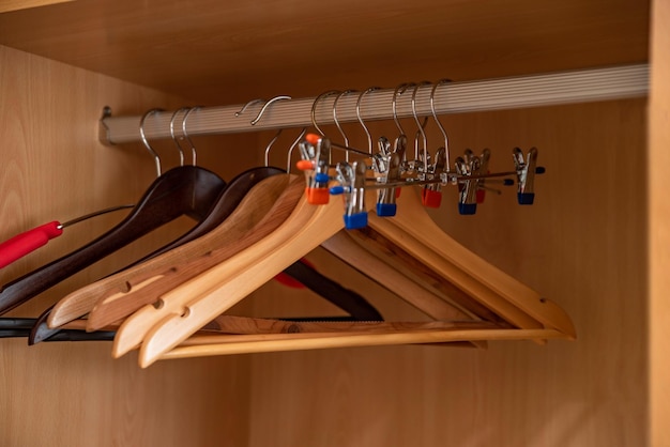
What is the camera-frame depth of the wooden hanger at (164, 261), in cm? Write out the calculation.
Edges: (47, 325), (293, 180)
Real span across the view ≈ 34.0 cm
Span in the image = √((293 − 47)² + (325 − 180)²) = 286 px
Focal length ≈ 830 px
Distance from the camera = focal length × real span / span in the image = 830 × 34.0 / 286 = 98.7 cm
